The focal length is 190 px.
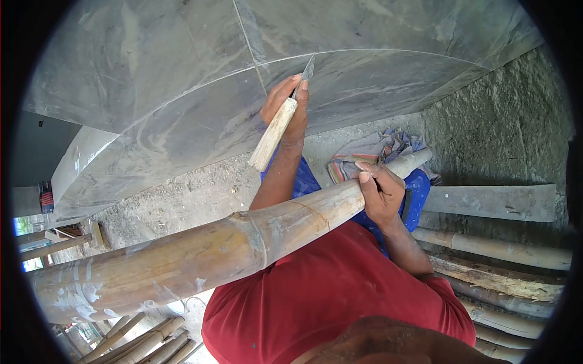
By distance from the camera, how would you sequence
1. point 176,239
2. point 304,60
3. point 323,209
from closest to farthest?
point 176,239
point 323,209
point 304,60

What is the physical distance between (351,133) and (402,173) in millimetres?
486

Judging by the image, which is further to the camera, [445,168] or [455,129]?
[445,168]

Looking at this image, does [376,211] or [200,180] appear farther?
[200,180]

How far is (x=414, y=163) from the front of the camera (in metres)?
0.525

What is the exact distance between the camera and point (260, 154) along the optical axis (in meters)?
0.257

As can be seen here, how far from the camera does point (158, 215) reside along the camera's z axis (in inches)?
35.20

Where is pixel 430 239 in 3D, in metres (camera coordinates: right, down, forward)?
(0.507, 0.217, 0.553)

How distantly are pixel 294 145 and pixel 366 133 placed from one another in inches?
25.95

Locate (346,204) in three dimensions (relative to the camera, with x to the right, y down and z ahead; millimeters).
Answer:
(68, 31, 253)

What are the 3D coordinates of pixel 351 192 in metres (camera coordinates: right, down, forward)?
(0.080, 0.014, 0.272)

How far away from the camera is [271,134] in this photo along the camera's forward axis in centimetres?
26.0

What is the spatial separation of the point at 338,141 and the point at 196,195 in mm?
788

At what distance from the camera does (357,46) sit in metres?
0.240

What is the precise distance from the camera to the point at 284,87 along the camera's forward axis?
0.257m

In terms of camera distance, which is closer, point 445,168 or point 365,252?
point 365,252

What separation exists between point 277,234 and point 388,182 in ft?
0.623

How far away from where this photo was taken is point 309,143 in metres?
0.877

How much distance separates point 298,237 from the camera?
0.195 meters

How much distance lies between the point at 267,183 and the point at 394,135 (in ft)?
2.405

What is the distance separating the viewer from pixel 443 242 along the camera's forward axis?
49.4cm

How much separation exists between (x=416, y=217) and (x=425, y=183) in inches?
5.10

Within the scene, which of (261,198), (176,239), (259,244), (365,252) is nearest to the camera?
(176,239)
